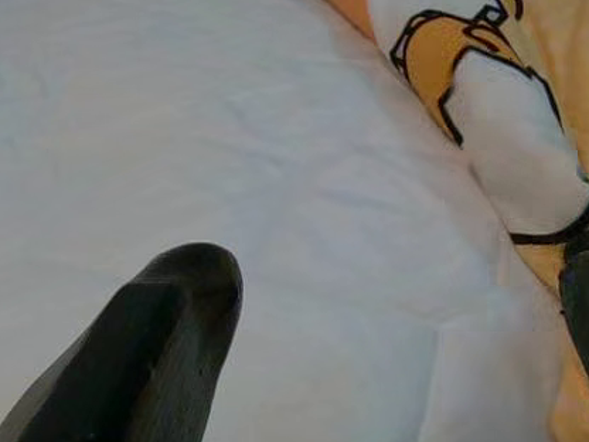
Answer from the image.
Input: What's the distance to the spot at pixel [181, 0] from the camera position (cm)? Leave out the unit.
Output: 50.2
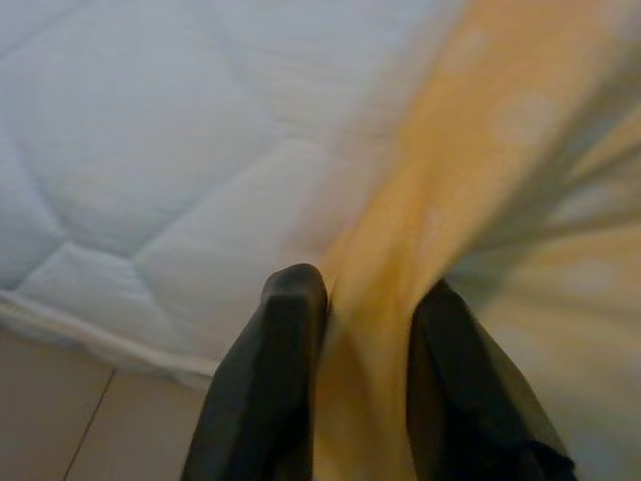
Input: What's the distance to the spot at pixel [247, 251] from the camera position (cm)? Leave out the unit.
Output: 15.1
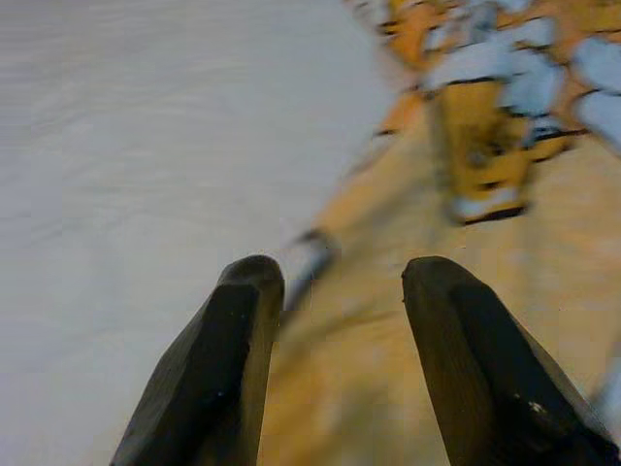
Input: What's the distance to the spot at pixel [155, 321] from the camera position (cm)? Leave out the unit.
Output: 24.1
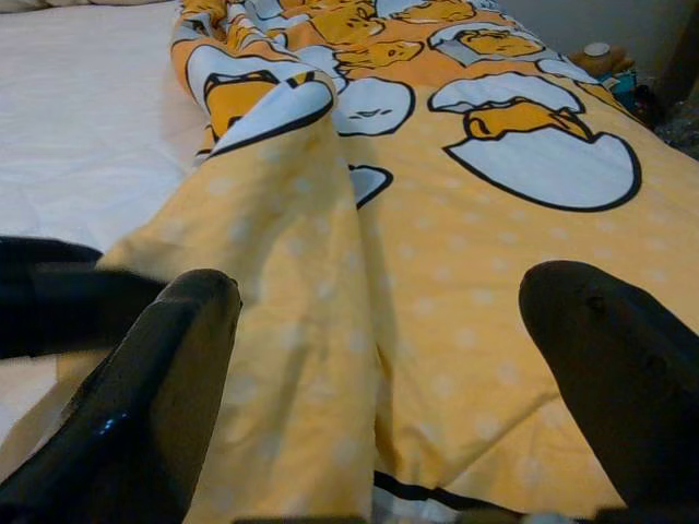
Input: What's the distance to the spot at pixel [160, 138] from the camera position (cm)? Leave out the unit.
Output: 45.4
